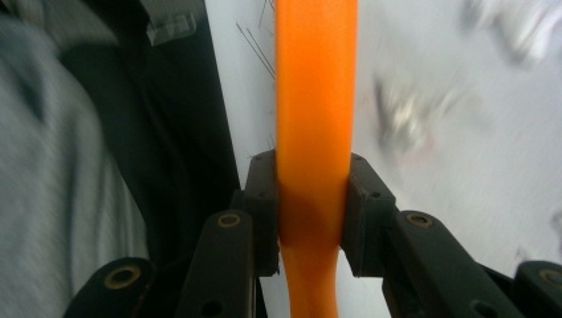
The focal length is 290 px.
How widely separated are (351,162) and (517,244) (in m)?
0.12

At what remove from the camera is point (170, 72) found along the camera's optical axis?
0.27m

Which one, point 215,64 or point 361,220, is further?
point 215,64

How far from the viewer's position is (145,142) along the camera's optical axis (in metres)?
0.26

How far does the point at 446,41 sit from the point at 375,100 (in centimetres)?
5.2

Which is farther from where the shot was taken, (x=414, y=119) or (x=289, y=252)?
(x=414, y=119)

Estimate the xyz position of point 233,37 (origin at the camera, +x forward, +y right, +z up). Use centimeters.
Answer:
(19.2, -3.1, 8.1)

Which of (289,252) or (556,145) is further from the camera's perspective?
(556,145)

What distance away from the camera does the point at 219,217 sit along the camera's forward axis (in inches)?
2.85

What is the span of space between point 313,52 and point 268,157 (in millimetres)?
43

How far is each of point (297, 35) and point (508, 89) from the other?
5.80 inches

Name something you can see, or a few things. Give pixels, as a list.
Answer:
- grey sleeve (60, 186)

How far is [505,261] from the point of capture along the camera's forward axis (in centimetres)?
14.9

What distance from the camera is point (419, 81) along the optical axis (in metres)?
0.17

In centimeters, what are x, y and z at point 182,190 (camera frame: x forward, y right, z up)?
(25.9, -8.8, -2.8)

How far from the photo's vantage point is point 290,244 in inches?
3.57

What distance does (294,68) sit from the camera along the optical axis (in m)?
0.08

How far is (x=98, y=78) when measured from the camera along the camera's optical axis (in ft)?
0.88
